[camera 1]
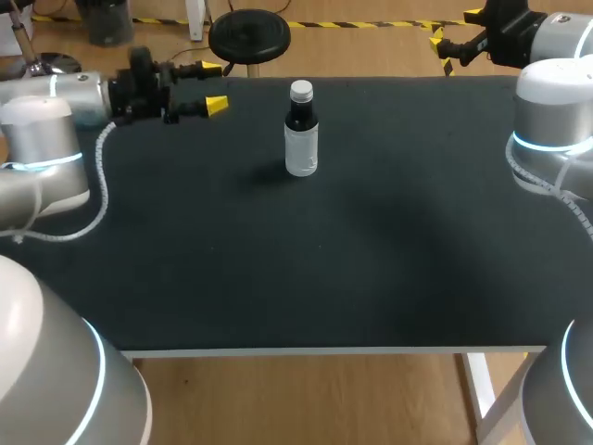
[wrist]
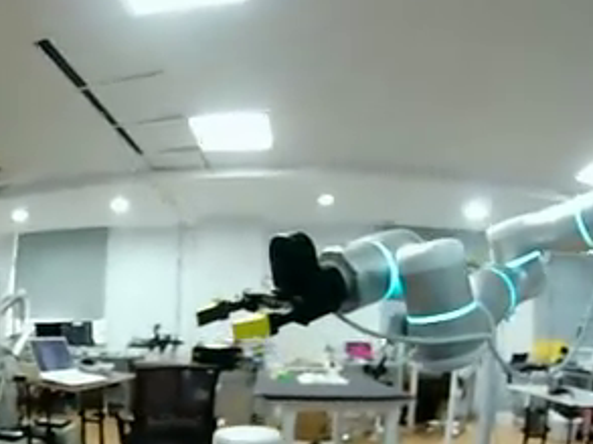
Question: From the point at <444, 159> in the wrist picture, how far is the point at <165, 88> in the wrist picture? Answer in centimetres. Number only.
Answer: 198

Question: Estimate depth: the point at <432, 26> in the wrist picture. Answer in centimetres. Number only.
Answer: 177

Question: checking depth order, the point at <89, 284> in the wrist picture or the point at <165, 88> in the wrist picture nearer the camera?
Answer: point at <165, 88> in the wrist picture

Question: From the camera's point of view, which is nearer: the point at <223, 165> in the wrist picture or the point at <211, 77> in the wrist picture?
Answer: point at <211, 77> in the wrist picture

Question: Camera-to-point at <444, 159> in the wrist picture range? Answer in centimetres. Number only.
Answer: 304

